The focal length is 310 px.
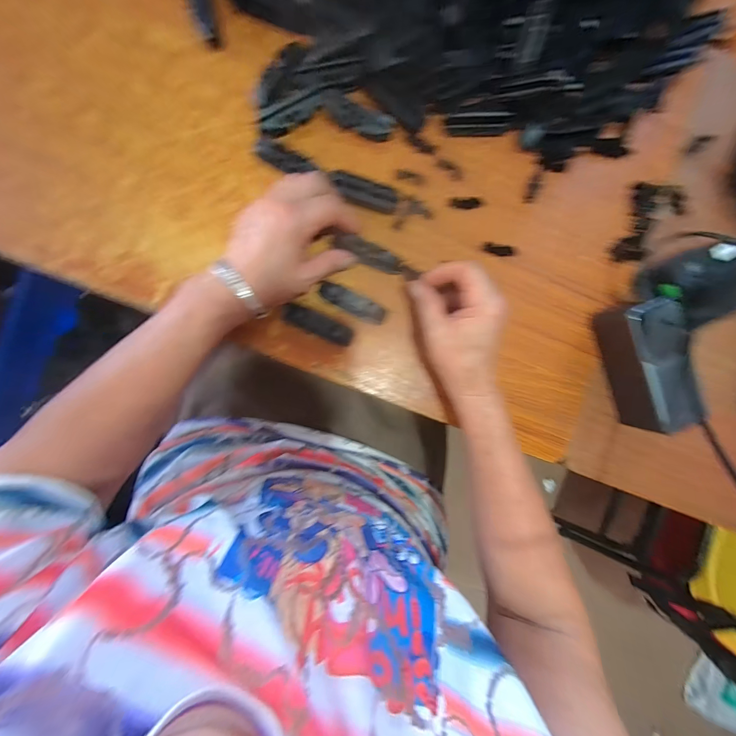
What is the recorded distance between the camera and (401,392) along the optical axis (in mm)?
328

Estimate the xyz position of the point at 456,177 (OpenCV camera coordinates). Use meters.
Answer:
(0.092, -0.197, 0.325)

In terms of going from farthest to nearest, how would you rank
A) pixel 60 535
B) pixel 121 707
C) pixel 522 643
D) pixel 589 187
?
pixel 589 187 > pixel 522 643 > pixel 60 535 > pixel 121 707

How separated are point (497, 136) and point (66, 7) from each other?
42.5cm

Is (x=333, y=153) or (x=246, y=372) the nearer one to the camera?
(x=333, y=153)

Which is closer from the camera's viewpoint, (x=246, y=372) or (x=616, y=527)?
(x=246, y=372)

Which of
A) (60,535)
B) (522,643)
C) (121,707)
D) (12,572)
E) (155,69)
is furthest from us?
(155,69)

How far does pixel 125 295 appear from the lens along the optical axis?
0.30 meters

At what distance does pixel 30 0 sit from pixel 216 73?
6.87 inches

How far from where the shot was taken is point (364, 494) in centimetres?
35.5

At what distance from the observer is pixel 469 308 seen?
268mm

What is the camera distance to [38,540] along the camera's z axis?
0.19 meters

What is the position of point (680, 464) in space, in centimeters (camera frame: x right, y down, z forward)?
(36.1, 11.1, 36.2)

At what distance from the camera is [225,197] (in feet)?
1.02

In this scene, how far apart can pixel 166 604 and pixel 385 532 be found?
6.44 inches

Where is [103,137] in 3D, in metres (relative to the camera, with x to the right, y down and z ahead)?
(-0.246, -0.215, 0.292)

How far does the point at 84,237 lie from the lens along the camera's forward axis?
0.29 meters

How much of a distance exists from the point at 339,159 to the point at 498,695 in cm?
43.4

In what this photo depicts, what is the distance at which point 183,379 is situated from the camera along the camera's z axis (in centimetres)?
26.9

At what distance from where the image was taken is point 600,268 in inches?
13.60

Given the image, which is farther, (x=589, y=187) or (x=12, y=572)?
(x=589, y=187)

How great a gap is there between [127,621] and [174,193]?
33.9cm

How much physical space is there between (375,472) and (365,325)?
20.5 centimetres
